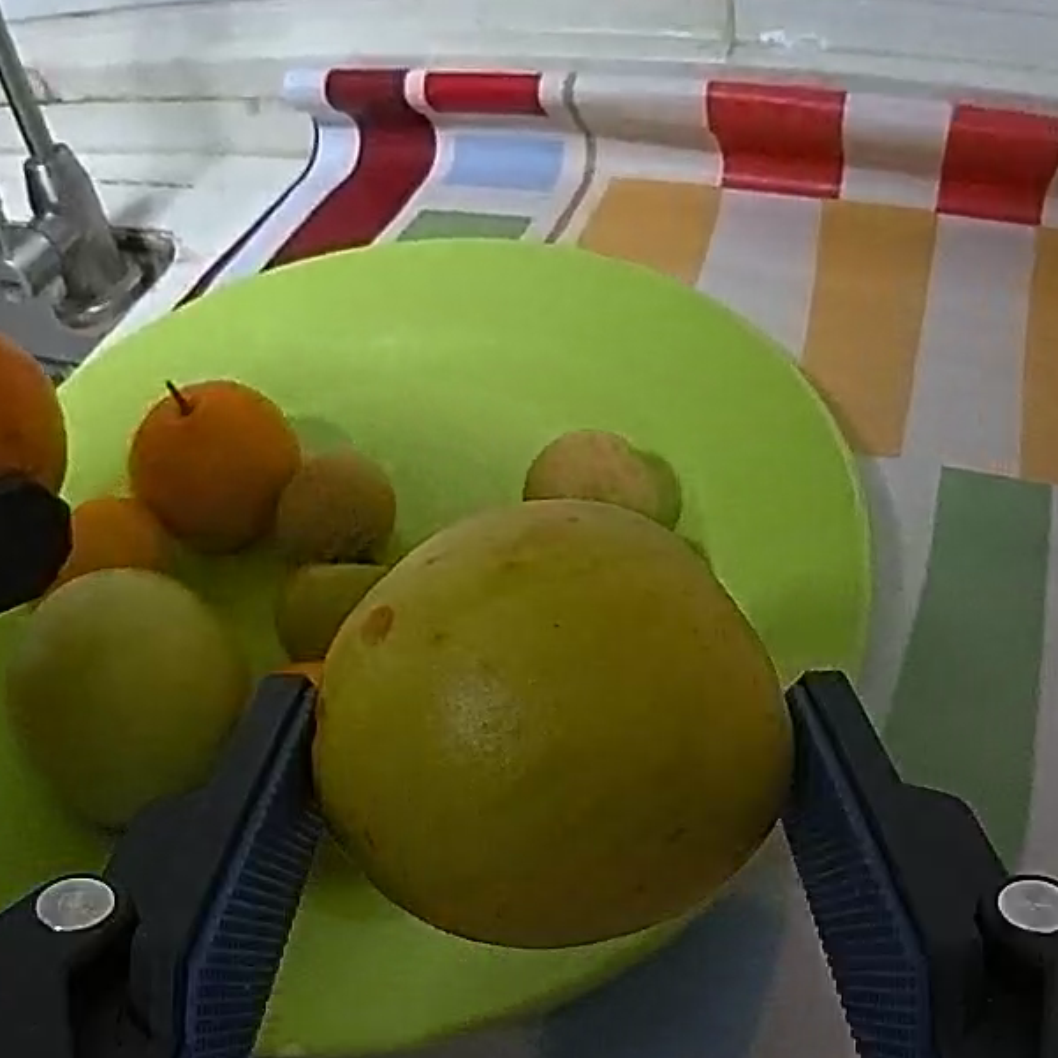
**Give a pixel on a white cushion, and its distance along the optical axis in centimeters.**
No white cushion in view, so I can't say.

